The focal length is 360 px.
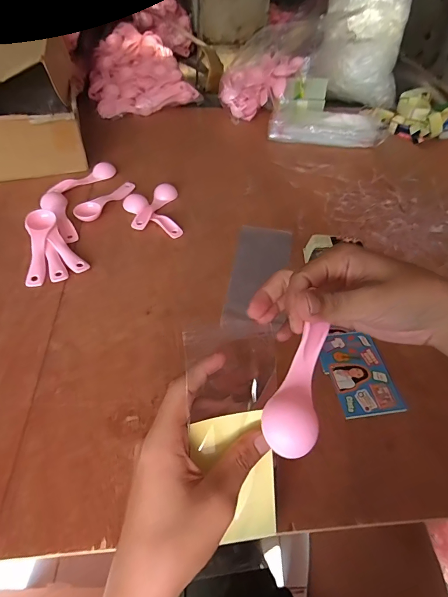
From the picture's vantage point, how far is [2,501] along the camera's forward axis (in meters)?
0.271

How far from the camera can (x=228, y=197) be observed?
55.8 centimetres

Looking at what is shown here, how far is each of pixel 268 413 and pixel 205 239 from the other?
31.4 centimetres

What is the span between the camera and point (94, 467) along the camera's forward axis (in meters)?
0.287

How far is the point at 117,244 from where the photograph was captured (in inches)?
18.59

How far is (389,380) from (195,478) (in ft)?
0.746

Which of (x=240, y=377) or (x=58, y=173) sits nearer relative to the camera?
(x=240, y=377)

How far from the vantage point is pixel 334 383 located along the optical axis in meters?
0.350

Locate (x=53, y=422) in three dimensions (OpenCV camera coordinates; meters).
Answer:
(-0.149, 0.108, 0.313)

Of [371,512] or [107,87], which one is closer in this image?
[371,512]

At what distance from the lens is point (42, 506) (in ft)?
0.878

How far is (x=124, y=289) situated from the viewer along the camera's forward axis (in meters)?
0.420

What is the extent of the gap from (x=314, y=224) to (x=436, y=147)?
39.8 cm

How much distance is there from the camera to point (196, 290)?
41.6cm

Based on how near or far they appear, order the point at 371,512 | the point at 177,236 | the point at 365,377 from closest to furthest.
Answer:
the point at 371,512 → the point at 365,377 → the point at 177,236

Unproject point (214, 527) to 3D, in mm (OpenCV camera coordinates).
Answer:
(-5, 133, 208)

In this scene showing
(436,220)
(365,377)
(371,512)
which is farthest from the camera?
(436,220)

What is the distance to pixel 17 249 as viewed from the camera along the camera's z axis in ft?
1.503

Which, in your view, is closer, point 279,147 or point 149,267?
point 149,267

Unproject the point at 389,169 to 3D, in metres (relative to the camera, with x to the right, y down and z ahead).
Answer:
(0.297, -0.231, 0.644)

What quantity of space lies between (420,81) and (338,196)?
77.0 cm

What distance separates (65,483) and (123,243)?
0.955ft

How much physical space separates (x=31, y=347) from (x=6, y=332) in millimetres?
36
